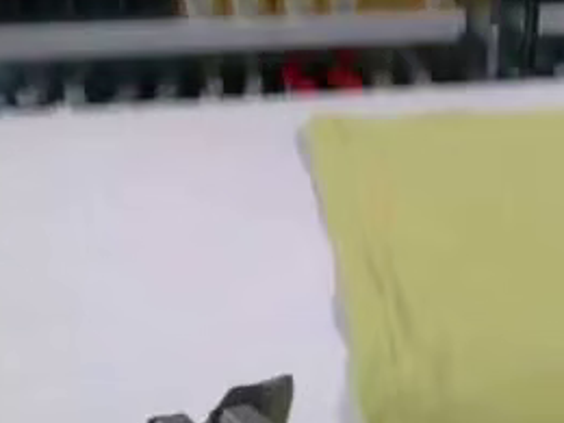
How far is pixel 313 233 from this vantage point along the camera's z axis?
0.351 meters

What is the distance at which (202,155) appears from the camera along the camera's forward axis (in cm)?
41.3

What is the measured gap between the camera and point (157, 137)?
1.413ft

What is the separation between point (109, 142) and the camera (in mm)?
429

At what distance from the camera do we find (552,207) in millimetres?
351

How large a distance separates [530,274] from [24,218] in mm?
247

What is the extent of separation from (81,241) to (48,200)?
0.043 meters

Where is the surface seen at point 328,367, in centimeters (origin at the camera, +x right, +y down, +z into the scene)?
(1.9, 6.2, 28.2)

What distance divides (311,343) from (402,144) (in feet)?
0.527

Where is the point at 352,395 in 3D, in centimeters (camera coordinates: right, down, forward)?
(2.7, 7.0, 27.1)

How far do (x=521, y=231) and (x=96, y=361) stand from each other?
20.1 centimetres

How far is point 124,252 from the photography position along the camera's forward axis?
348 millimetres

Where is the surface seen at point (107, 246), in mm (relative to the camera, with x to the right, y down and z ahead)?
(-80, 16, 354)

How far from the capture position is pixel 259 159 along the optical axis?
0.406m

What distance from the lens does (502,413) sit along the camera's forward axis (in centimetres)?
25.8

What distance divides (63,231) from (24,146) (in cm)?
9.0

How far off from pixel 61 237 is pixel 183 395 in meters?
0.121

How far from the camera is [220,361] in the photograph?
29.0 cm
